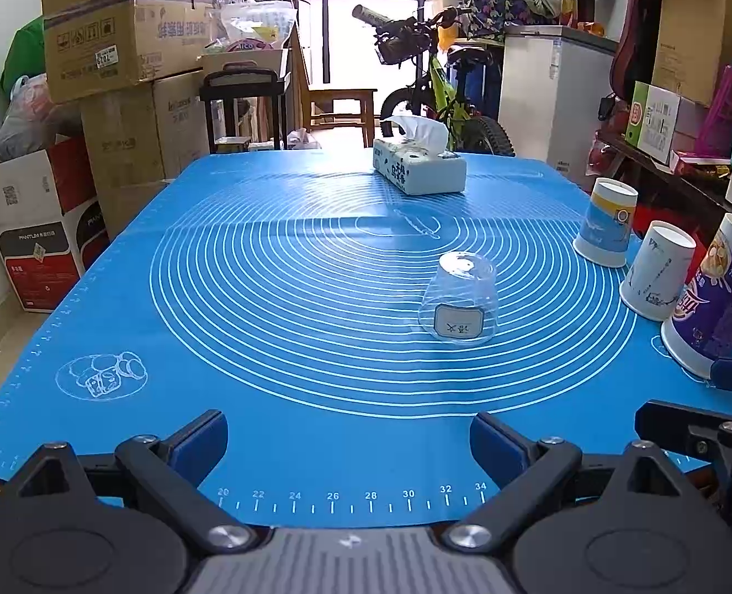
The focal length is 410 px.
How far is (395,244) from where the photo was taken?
418mm

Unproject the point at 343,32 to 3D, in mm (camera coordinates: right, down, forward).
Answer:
(-155, -2006, 2649)

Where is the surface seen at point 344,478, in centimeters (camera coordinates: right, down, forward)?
(-1.1, 9.5, 20.2)

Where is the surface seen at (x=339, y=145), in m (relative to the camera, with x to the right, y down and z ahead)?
(-0.147, -0.862, 2.226)

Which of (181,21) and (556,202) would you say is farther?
(181,21)

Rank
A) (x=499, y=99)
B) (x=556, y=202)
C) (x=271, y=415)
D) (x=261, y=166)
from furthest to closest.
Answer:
(x=499, y=99) → (x=261, y=166) → (x=556, y=202) → (x=271, y=415)

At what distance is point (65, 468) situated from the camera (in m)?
0.067

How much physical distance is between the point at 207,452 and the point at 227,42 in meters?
1.008

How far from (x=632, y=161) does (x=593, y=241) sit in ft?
3.396

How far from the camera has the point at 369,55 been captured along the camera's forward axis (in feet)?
9.039

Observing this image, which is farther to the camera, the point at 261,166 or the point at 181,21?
the point at 181,21

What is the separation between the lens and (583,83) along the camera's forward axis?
1235mm

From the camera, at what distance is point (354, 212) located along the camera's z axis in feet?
1.589

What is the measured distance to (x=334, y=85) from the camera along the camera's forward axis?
6.373 feet

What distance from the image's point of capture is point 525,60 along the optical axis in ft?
4.981

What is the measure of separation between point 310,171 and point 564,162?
1.239m

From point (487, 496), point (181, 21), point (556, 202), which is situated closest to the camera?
point (487, 496)

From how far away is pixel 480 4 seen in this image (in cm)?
167.5

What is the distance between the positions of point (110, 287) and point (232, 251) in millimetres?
132

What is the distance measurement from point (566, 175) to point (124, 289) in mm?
1596

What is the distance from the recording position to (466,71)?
3.449 feet

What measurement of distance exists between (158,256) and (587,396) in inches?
16.39

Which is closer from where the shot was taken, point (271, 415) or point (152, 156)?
point (271, 415)
